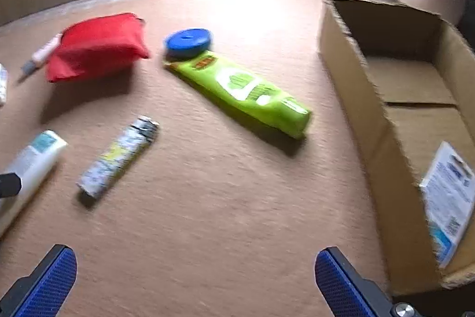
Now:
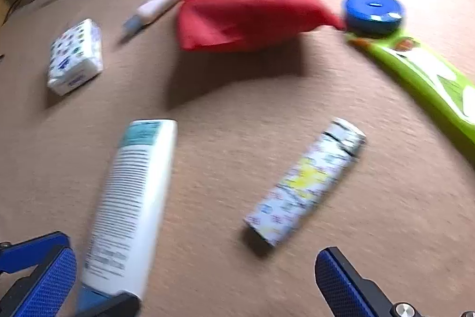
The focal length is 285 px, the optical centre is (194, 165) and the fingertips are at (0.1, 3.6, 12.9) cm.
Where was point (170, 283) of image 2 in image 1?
[34, 233]
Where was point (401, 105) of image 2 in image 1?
[194, 102]
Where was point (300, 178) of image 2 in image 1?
[110, 154]
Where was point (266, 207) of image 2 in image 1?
[88, 173]
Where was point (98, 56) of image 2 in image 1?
[3, 91]
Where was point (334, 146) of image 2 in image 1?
[135, 132]
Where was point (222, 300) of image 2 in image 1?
[65, 240]
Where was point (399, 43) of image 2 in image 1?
[201, 61]
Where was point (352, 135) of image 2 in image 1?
[148, 124]
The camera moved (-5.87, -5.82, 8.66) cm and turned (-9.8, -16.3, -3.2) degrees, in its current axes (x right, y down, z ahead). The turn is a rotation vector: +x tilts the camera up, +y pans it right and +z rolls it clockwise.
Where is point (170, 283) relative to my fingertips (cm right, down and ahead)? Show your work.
Same point in image 1: (34, 233)
Lens distortion: noticeable, but triangulation still works here
Without the rotation = (34, 233) rotated by (9.8, 16.3, 3.2) degrees = (129, 173)
Disparity in y = 173 - 283 = -110 px
Pixels from centre = 173 - 165 = 8 px
Depth = (focal length · move down - pixels from centre · move ahead) / disparity = (285 · (-5.82) - 8 · 8.66) / (-110) = (-1658.7 - 69.28) / (-110) = -1727.98 / (-110) = 15.7 cm
Right of the camera ≈ -1.4 cm
Down from the camera ≈ 6.9 cm
From the fingertips = (right, down, depth) - fingertips = (-1.4, 6.9, 15.7) - (0.1, 3.6, 12.9) = (-1.5, 3.3, 2.8) cm
Is that point where the fingertips would close? no
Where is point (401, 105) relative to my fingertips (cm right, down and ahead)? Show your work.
Same point in image 1: (194, 102)
Lens distortion: too large to triangulate
Depth ≈ 14.5 cm
Right of the camera ≈ 13.3 cm
Down from the camera ≈ -3.9 cm
From the fingertips = (right, down, depth) - fingertips = (13.3, -3.9, 14.5) - (0.1, 3.6, 12.9) = (13.2, -7.5, 1.6) cm
Is that point where the fingertips would close? no
